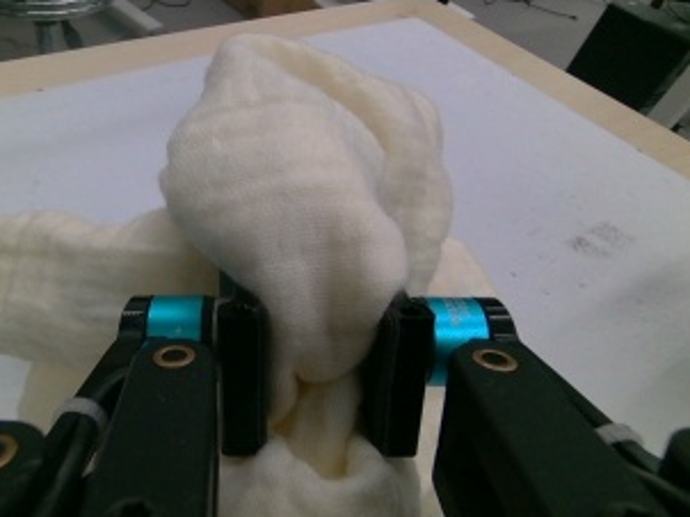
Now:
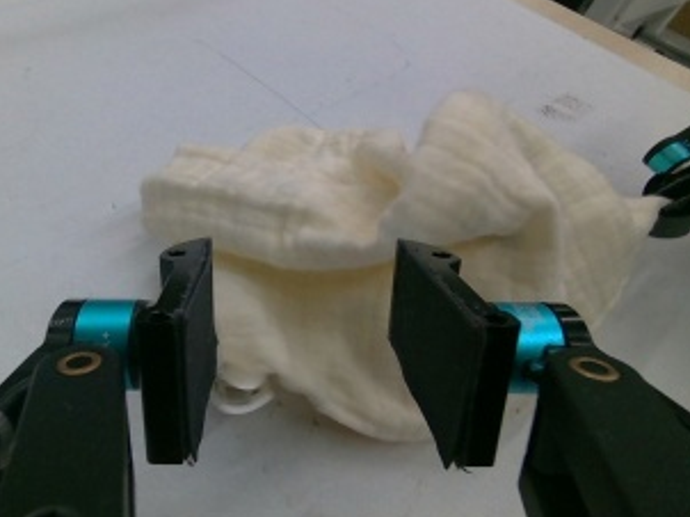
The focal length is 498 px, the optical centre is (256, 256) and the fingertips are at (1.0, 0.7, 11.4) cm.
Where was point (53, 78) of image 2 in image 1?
[58, 193]
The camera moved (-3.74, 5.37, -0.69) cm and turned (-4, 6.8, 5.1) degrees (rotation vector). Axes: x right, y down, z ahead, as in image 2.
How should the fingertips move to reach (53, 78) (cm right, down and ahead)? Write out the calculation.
Match in image 1: (58, 193)
Lens distortion: small
With the camera's turn undone = (58, 193) rotated by (4, -6.8, -5.1) degrees = (-24, 175)
Parallax in y = 175 - 78 = 97 px
Pixels from centre = 175 - 256 = -81 px
Depth = (focal length × move down - pixels from centre × move ahead) / parallax = (498 × 5.37 - (-81) × (-0.69)) / 97 = (2674.26 - 55.89) / 97 = 2618.37 / 97 = 27.0 cm
Right of the camera = (x - centre x) × depth / focal length = (53 - 256) × 27.0 / 498 = -11.0 cm
Down from the camera = (y - centre y) × depth / focal length = (78 - 256) × 27.0 / 498 = -9.7 cm
Offset = (right, down, depth) - fingertips = (-11.0, -9.7, 27.0) - (1.0, 0.7, 11.4) = (-12.0, -10.4, 15.6) cm
Between the fingers? no
